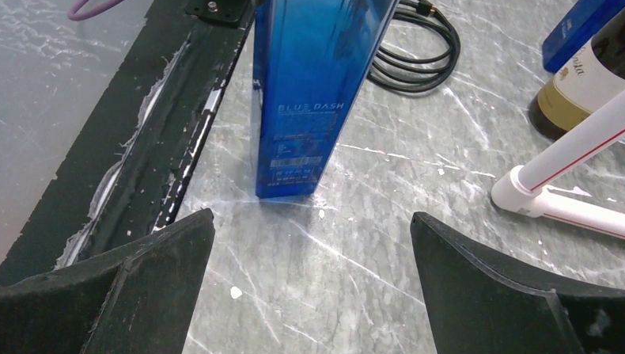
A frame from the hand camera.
The distance between the lens and the point at column 29, row 213 is 12.2 inches.
Measured from the camera, the closer of the point at column 486, row 215 and the point at column 616, row 98 is the point at column 616, row 98.
The camera's distance to the point at column 396, row 34 comes out to 18.5 inches.
The z-distance from the camera to the point at column 342, row 49 is 7.1 inches.
The range from the camera to the point at column 36, row 317 is 2.4 inches.
Relative to the camera, the point at column 78, row 296 sits at a depth of 2.8 inches.
The point at column 342, row 49 and the point at column 396, row 34 sit about 13.0 inches from each other.
